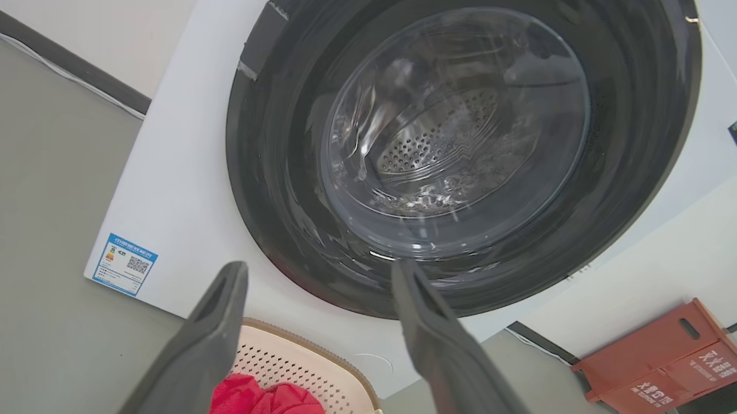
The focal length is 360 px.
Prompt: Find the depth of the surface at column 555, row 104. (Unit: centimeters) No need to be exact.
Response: Approx. 48 cm

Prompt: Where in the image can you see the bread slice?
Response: Not in the image

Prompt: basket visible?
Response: Yes

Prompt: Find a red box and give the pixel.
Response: column 663, row 361

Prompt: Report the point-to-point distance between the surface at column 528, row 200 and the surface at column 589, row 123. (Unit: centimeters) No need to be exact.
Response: Approx. 12 cm

